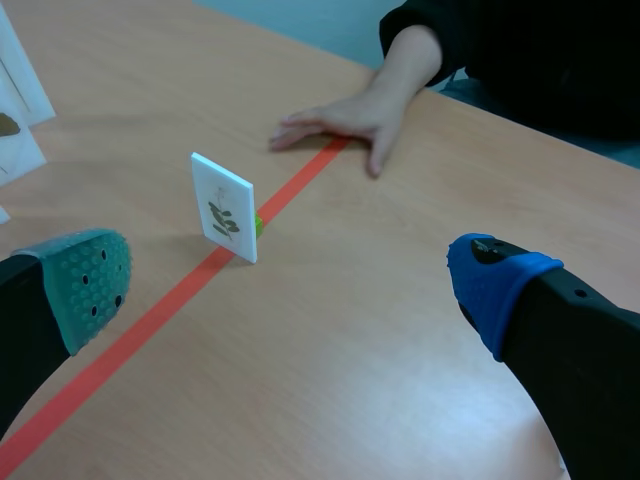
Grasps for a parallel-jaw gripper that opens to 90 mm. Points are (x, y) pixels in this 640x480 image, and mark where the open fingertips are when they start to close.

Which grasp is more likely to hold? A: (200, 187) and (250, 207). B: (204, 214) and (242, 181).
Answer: B

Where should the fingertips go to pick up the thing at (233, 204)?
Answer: [[187, 178], [259, 218]]

